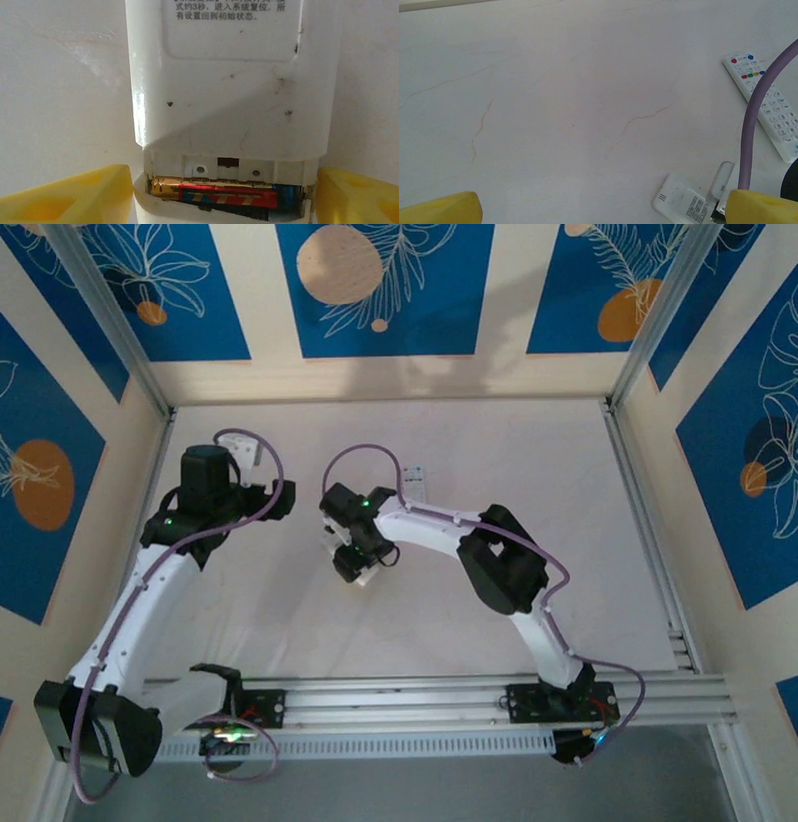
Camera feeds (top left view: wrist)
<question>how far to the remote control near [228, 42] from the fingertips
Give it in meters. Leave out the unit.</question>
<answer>0.047</answer>
